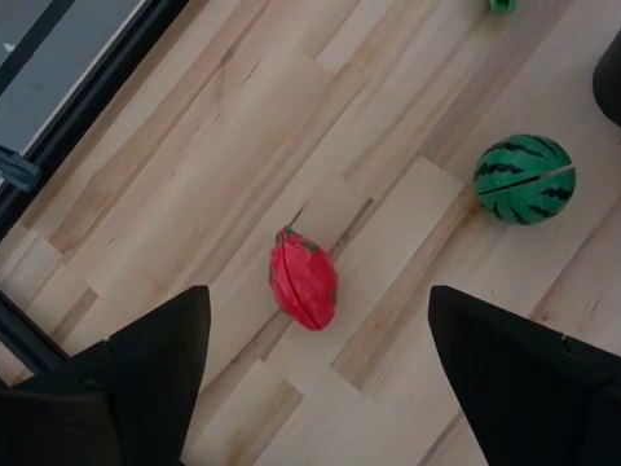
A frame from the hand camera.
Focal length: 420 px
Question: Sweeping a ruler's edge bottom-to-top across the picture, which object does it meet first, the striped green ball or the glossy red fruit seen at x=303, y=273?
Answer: The glossy red fruit

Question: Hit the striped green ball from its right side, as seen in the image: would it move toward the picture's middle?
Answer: Yes

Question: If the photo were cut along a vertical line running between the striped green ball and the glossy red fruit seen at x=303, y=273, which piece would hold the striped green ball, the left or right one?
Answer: Right

